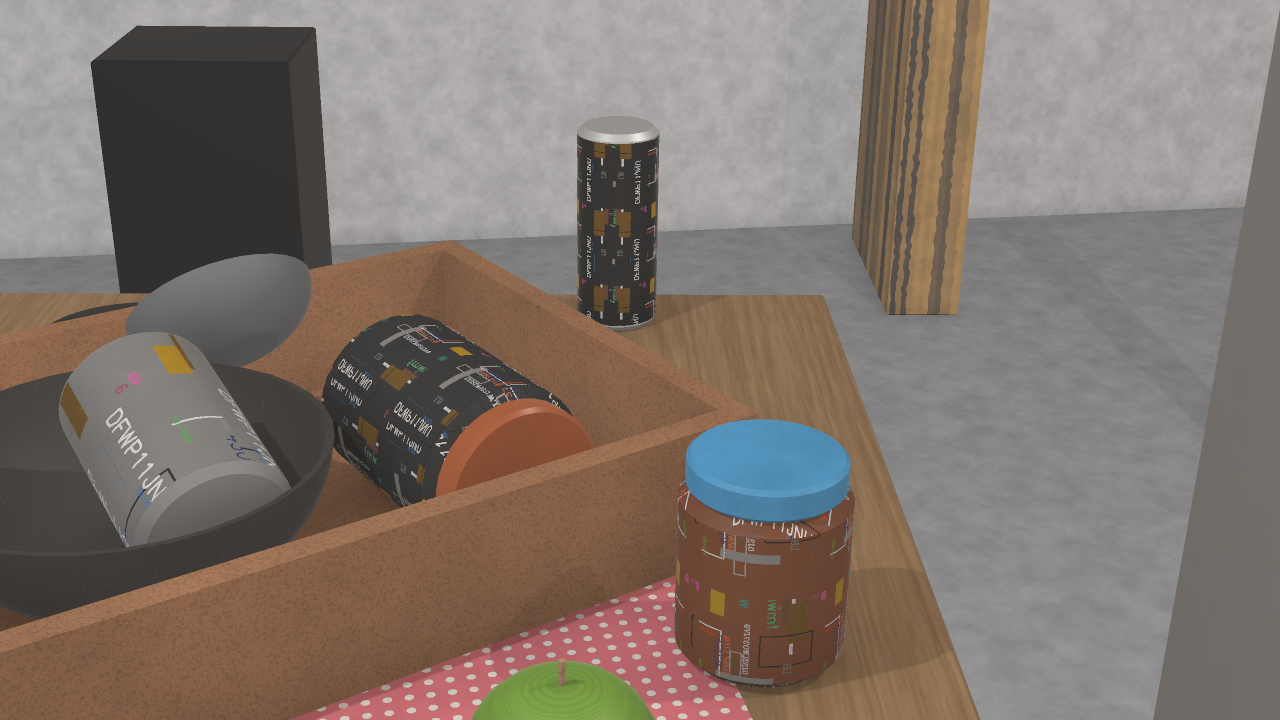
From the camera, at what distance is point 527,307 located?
0.890 m

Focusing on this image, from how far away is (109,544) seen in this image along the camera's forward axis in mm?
766

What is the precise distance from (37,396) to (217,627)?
0.239 m

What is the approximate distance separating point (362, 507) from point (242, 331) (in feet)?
0.360

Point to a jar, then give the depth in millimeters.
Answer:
[439,411], 734 millimeters

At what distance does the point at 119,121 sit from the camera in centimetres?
273.2

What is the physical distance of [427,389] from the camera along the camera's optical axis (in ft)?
2.459

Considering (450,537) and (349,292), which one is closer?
(450,537)

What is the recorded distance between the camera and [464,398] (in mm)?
733

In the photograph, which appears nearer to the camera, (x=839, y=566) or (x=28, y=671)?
(x=28, y=671)

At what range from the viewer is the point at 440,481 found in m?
0.722

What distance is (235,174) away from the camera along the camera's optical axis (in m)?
2.776

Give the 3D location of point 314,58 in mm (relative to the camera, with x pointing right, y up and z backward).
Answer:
(-614, 569, -2952)

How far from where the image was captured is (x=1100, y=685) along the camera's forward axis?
7.343 feet

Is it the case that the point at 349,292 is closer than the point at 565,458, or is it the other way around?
the point at 565,458

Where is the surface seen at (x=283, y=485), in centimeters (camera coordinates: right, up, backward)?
(-15.9, -5.6, -69.9)

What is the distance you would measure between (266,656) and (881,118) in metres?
3.096

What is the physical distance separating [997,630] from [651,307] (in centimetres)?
149.0
